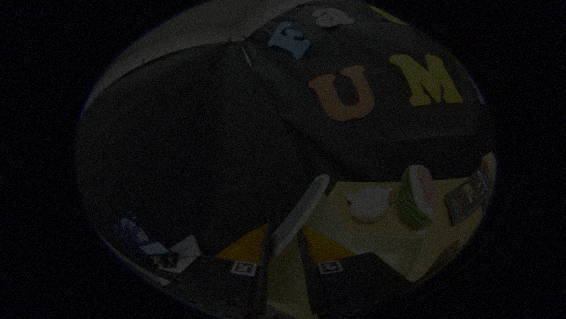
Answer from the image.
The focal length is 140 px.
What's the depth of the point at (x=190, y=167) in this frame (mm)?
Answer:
607 mm
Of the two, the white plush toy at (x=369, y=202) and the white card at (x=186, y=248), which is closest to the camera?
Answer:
the white plush toy
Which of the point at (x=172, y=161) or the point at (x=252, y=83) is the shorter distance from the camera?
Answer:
the point at (x=172, y=161)
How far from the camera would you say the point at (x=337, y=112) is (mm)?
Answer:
677 mm
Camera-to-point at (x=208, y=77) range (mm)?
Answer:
594 mm
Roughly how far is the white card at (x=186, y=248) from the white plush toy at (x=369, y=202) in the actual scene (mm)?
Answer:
983 mm
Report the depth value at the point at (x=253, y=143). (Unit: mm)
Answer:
777 mm
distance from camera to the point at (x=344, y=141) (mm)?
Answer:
729 mm
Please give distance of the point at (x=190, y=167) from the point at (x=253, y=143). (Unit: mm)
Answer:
385 mm
